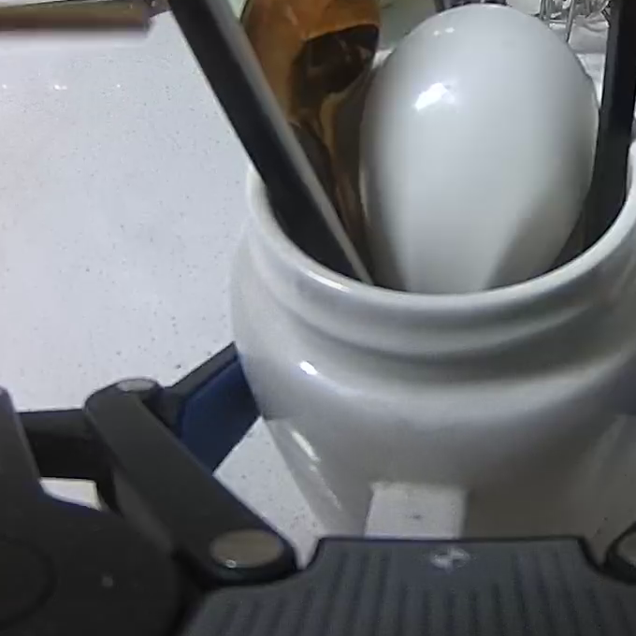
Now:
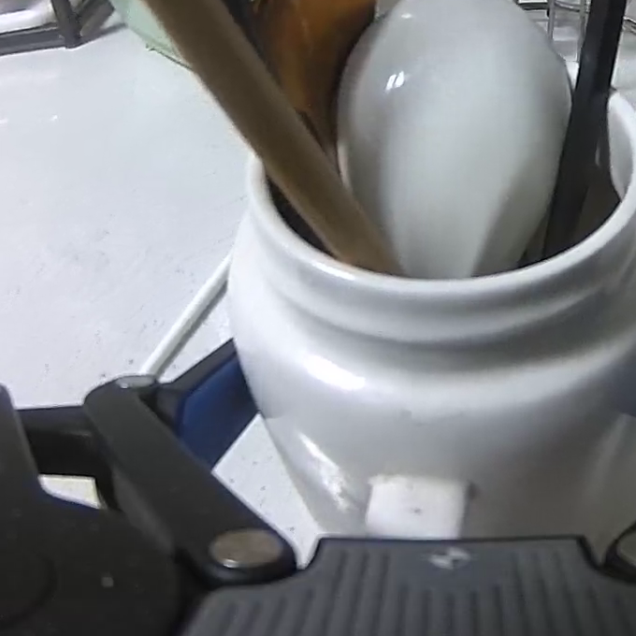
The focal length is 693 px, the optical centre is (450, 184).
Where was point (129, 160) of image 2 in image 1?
[205, 139]
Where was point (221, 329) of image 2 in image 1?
hidden
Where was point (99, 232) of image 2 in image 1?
[173, 213]
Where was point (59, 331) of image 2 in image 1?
[130, 315]
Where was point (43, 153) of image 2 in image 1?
[113, 126]
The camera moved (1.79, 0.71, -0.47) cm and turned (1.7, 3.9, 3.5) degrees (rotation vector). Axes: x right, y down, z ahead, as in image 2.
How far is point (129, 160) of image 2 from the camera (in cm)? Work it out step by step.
In image 1: (205, 139)
Lens distortion: too large to triangulate
Depth ≈ 31.3 cm
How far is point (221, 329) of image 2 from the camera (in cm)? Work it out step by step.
In image 1: hidden, so can't triangulate
Depth ≈ 23.5 cm
